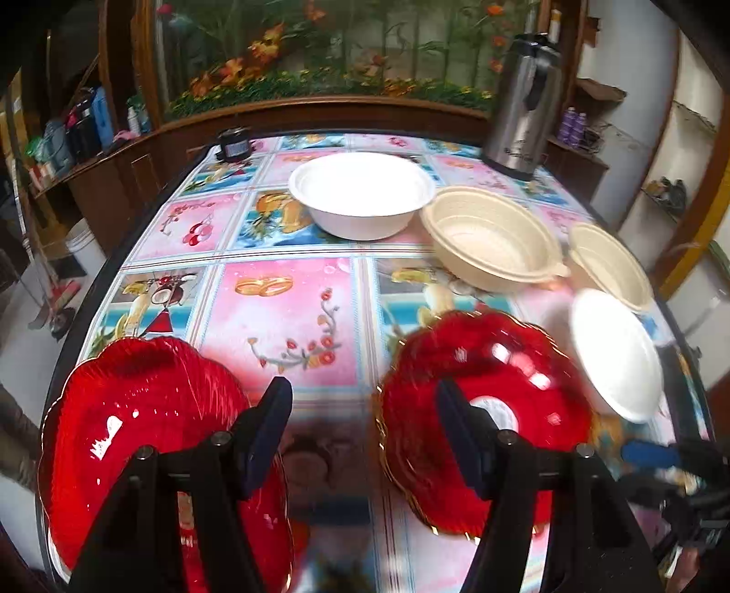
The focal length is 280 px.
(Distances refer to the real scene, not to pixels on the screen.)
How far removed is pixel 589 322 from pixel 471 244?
0.15 meters

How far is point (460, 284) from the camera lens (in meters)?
0.25

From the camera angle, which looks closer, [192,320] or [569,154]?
[192,320]

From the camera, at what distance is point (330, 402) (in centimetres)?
17.8

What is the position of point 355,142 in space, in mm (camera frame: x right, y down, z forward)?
(-18, -324, 481)

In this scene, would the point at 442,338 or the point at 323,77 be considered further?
the point at 323,77

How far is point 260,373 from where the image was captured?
0.614 feet

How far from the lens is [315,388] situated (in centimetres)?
18.4

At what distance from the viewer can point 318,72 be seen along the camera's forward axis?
89.0 cm

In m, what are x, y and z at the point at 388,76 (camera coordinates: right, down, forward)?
(0.109, -1.019, 0.925)

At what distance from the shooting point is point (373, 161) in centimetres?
30.9

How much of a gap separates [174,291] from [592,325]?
40.2cm

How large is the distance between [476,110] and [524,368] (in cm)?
136.8

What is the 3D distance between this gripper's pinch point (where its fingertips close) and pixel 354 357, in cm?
7.0

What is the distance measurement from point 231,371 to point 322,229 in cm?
16.6

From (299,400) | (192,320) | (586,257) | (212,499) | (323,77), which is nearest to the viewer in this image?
(212,499)

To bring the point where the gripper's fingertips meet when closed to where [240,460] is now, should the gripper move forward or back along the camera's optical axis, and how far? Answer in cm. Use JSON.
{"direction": "back", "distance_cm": 6.4}

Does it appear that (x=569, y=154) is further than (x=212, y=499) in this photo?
Yes

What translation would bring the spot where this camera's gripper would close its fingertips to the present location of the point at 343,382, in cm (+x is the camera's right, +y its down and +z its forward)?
(-1.4, 1.6, 5.7)

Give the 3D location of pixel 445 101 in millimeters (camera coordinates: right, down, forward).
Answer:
(376, -960, 1004)

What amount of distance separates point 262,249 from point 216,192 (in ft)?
0.59

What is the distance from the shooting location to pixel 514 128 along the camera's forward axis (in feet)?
1.27

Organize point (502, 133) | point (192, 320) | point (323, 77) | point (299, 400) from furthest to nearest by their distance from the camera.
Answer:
point (323, 77), point (502, 133), point (192, 320), point (299, 400)

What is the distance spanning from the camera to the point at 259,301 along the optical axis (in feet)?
0.75

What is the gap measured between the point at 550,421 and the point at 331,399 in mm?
162

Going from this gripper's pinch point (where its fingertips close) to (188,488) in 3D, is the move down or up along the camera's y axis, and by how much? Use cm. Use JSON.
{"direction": "down", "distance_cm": 2.0}

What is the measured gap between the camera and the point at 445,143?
1.716ft
